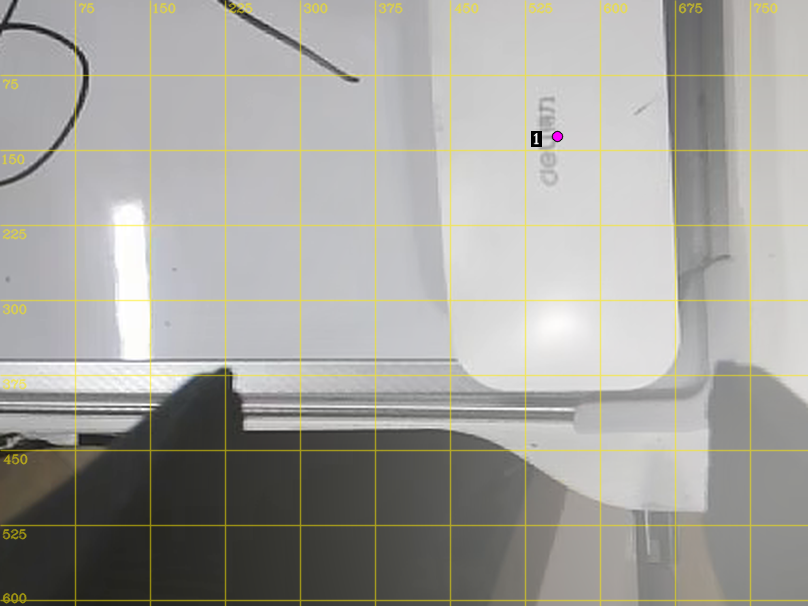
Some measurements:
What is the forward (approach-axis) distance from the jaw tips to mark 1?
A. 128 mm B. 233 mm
A
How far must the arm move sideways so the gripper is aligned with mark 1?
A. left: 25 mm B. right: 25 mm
B
